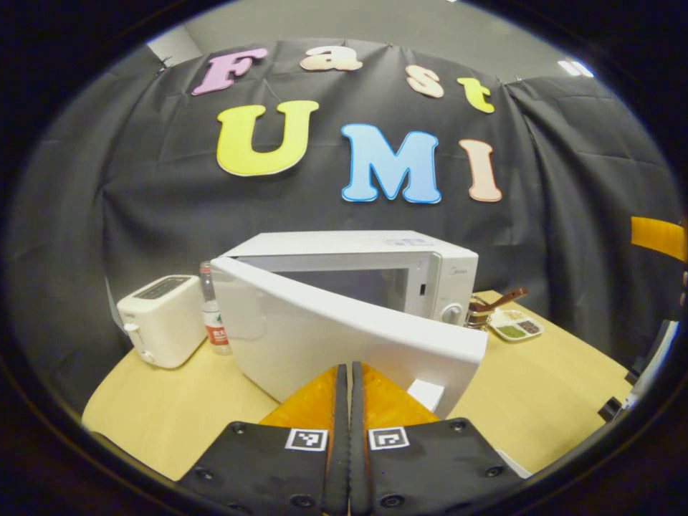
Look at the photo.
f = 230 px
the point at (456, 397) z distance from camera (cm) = 11.0
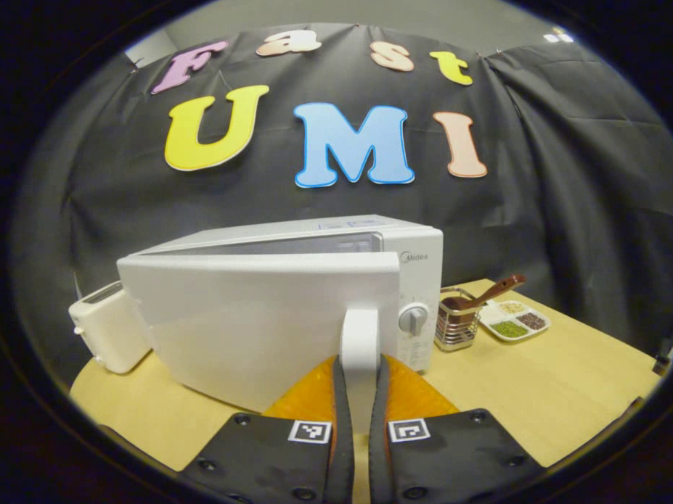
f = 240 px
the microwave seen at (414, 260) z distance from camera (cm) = 25.3
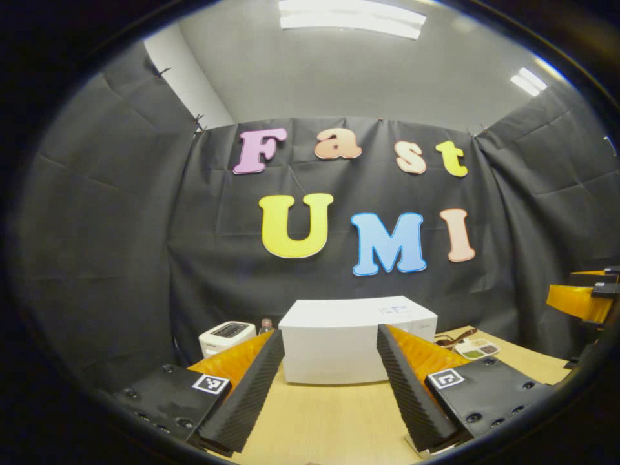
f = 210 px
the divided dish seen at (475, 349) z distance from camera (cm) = 47.8
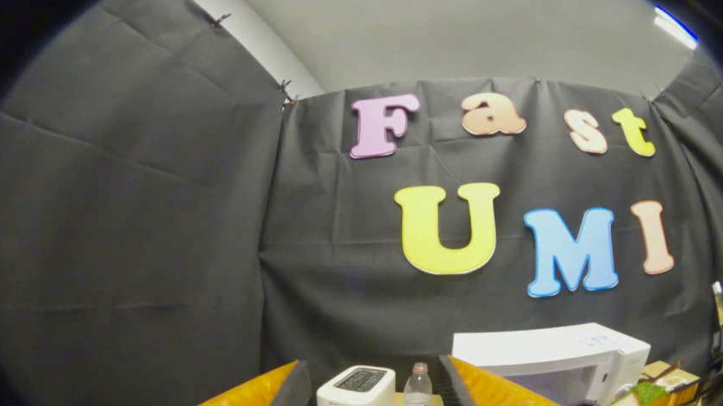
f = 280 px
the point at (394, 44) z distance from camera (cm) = 230.3
